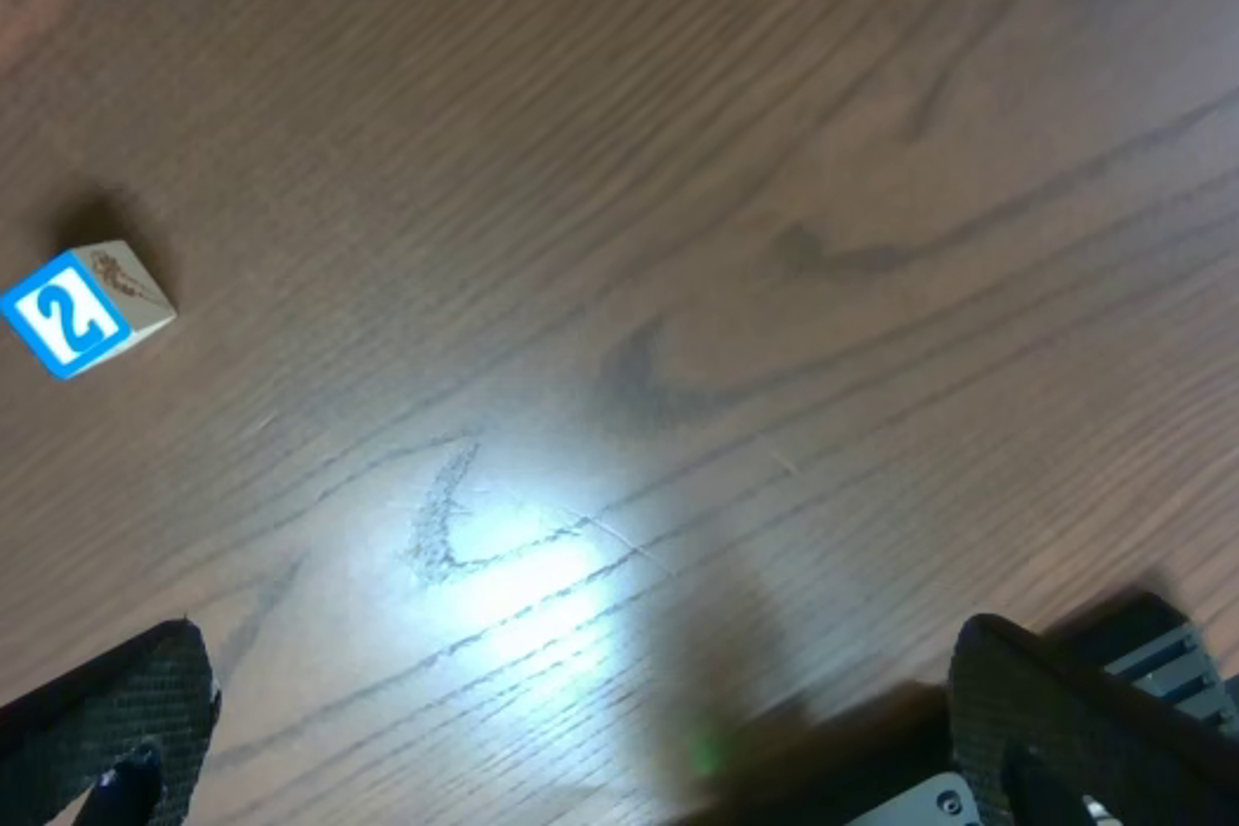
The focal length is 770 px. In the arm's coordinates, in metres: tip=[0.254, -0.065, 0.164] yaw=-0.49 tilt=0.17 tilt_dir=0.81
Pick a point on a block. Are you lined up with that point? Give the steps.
Block: pixel (86, 307)
Spot straight below the gripper: (548, 366)
Offset right in the picture ≈ -0.137 m
Offset up in the picture ≈ 0.025 m
Picture right, in the arm's axes = (cos(yaw), sin(yaw)) = (cos(-0.49), sin(-0.49)) = (0.882, -0.471)
Picture up, in the arm's axes = (-sin(yaw), cos(yaw)) = (0.471, 0.882)
Move = offset right * picture right + offset up * picture up = -0.137 * (0.882, -0.471) + 0.025 * (0.471, 0.882) = (-0.109, 0.087) m
Goal = tip + move = (0.254, -0.065) + (-0.109, 0.087) = (0.145, 0.022) m
Distance to move = sqrt((-0.109)^2 + 0.087^2) = 0.139 m
Lined up (within 0.02 m)? 0.139 >= 0.02, so no
